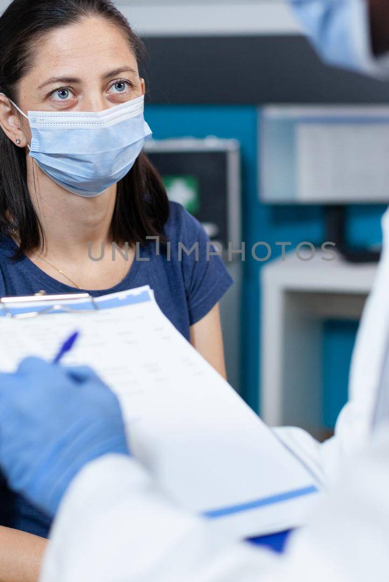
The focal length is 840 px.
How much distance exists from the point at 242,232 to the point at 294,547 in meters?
2.53

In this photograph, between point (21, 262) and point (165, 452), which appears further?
point (21, 262)

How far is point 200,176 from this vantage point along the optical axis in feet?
9.21

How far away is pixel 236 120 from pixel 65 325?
91.1 inches

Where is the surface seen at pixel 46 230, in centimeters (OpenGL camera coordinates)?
(-22, 9, -126)

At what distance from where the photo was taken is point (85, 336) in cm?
73

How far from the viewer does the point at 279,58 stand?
113 inches

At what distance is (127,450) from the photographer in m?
0.62

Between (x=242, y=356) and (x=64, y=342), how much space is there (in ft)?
7.79

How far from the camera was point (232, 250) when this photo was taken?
9.22 ft

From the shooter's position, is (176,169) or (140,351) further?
(176,169)

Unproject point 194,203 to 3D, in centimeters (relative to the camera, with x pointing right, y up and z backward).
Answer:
(0, 30, -282)

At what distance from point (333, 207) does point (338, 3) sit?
2.30 meters

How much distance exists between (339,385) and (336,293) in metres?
0.42

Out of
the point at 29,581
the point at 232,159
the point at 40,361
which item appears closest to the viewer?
the point at 40,361

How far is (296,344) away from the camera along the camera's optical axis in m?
2.65

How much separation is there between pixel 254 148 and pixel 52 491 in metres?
2.46

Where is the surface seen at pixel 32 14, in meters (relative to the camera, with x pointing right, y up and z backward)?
(-0.24, 0.40, -1.22)

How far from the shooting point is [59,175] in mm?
1266

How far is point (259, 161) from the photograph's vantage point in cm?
287

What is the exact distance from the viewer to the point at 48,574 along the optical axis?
550mm

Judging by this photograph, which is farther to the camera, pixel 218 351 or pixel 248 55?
pixel 248 55

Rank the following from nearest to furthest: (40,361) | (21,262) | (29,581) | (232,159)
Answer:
(40,361) → (29,581) → (21,262) → (232,159)
